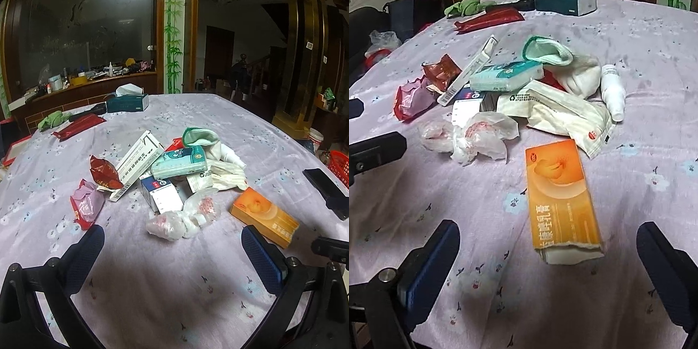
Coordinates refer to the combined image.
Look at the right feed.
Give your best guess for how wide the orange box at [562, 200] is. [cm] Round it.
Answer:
5 cm wide.
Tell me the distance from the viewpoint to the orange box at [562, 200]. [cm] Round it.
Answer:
19 cm or so.
